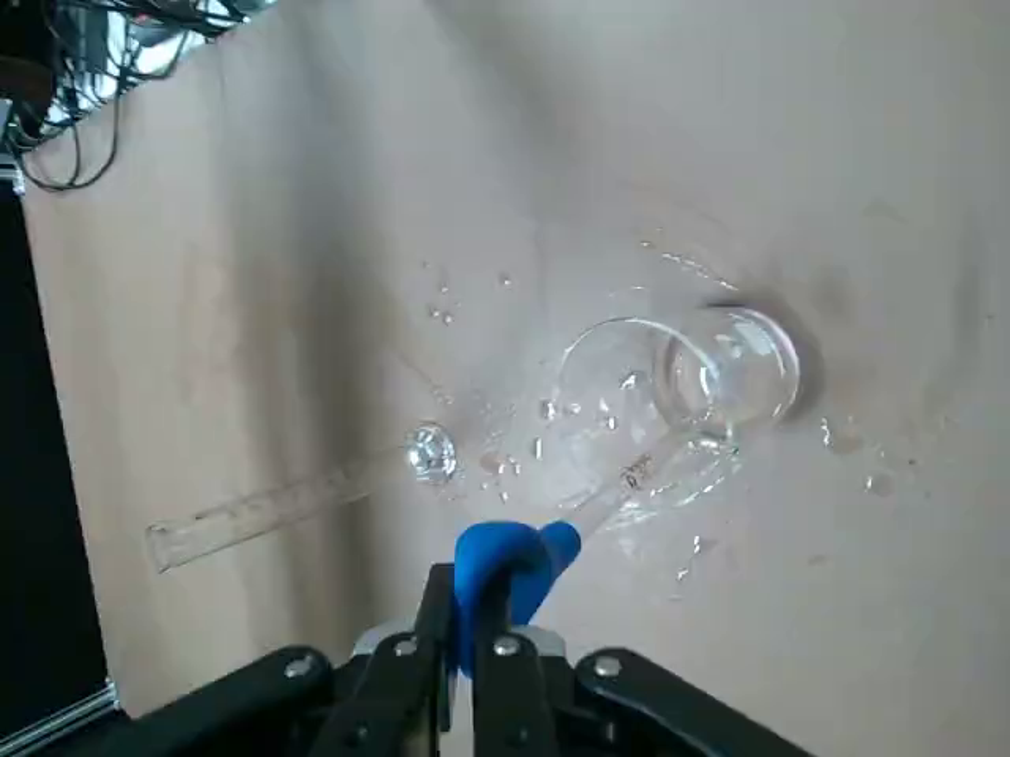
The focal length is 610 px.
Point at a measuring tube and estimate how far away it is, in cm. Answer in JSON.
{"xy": [426, 456], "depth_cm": 56.2}
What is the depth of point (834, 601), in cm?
35.5
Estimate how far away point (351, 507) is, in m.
0.653
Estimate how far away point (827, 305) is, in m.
0.331
